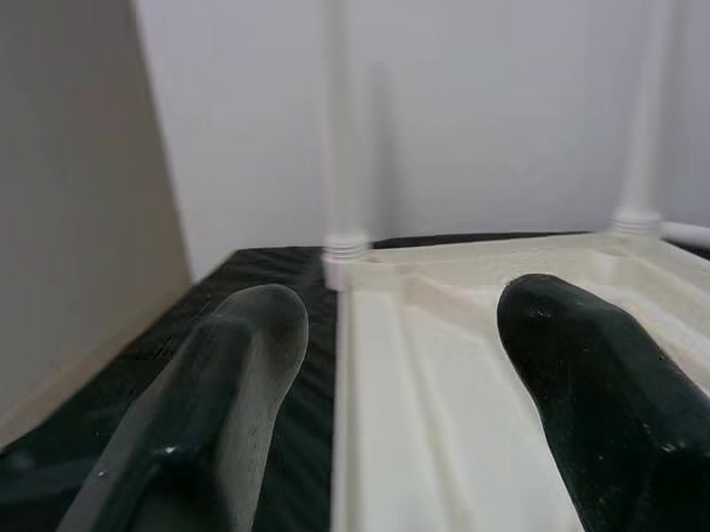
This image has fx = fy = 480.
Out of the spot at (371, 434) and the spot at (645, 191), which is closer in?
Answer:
The spot at (371, 434).
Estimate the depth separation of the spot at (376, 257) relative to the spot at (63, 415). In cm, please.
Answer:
16.2 cm.
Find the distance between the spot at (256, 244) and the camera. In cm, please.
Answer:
70.8 cm.
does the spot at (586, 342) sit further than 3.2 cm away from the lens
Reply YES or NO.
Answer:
YES.
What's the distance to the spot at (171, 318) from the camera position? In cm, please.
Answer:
49.9 cm.
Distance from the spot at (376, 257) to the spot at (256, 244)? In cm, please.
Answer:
25.6 cm.
